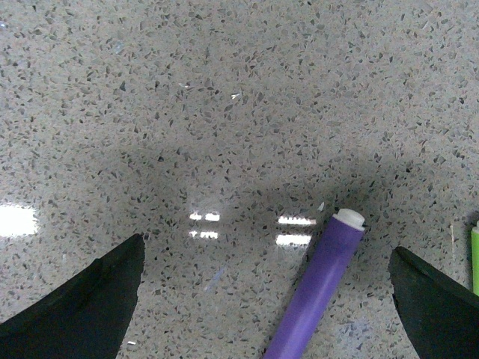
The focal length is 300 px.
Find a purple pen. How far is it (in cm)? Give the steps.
Pixel: (340, 239)
Endpoints: (300, 281), (331, 295)
Apparent span = sqrt((331 - 300)^2 + (295 - 281)^2) = 34 px
Physical span: about 1.5 cm
Depth = focal length * physical span / apparent span = 300 * 1.5 / 34 = 13.2 cm
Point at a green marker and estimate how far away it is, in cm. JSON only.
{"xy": [474, 239], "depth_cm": 13.7}
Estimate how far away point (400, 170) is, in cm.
13.8
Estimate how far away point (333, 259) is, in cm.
12.9
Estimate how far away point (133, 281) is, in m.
0.091
